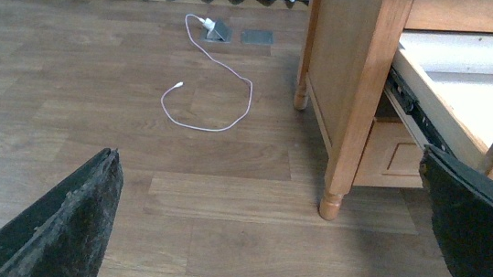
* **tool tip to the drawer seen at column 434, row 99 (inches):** 15
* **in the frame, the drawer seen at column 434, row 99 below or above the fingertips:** above
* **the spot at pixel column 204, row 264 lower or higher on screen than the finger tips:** lower
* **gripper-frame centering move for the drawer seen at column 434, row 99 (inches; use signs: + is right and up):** [9, -6]
